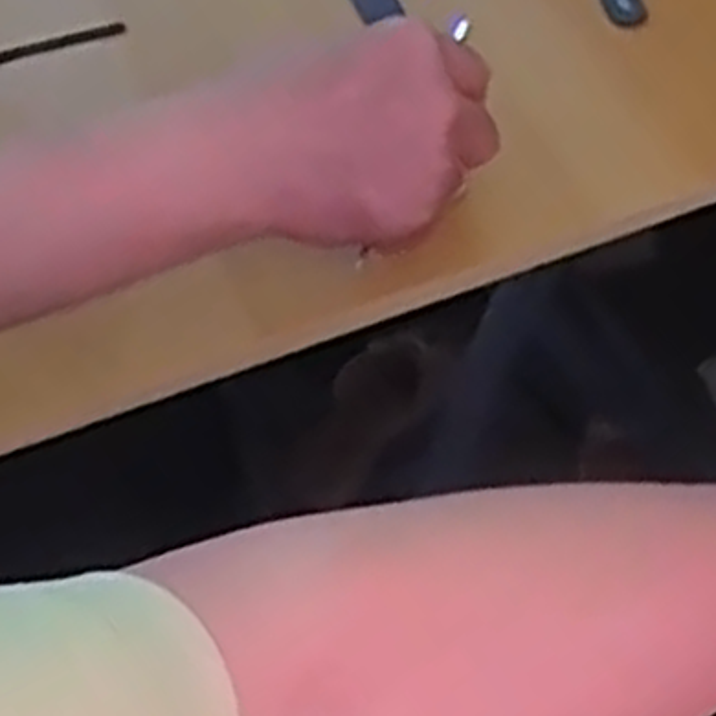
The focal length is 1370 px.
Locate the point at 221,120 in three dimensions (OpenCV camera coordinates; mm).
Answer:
(-48, -84, 500)

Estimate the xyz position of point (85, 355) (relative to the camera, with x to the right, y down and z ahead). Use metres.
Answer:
(-0.105, 0.000, 0.548)

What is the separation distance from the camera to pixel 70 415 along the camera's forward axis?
555 mm

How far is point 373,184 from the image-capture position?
51.0 centimetres

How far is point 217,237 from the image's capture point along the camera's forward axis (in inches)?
20.48

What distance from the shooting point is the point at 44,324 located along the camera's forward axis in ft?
1.748

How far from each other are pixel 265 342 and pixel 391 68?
0.128 m

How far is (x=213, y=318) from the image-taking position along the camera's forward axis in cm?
56.7

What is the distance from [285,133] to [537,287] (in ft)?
1.187

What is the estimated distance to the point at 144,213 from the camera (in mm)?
501

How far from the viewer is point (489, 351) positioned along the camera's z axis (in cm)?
85.9

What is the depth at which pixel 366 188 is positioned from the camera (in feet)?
1.669

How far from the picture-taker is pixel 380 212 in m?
0.513

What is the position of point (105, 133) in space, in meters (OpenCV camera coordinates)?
(-0.087, -0.078, 0.497)
